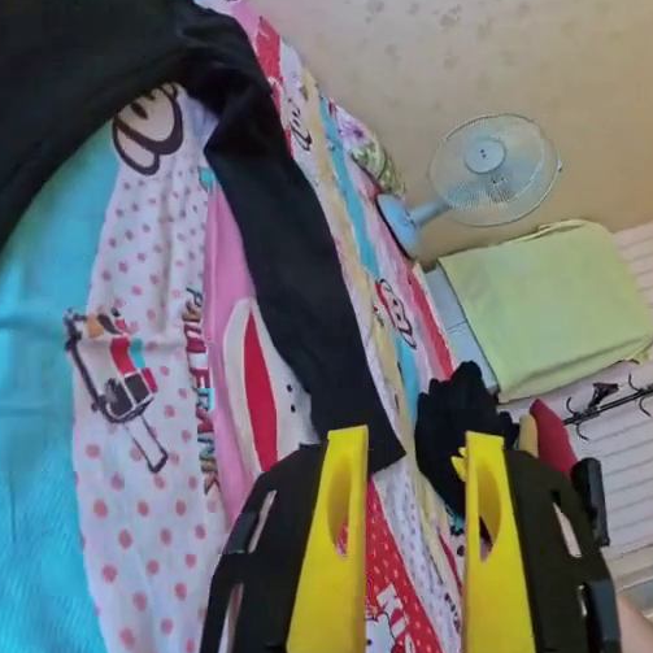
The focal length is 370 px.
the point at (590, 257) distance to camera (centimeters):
213.9
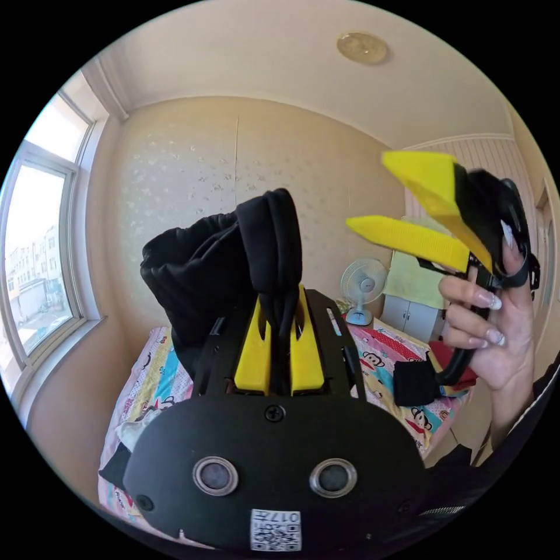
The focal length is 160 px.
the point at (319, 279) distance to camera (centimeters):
197.8
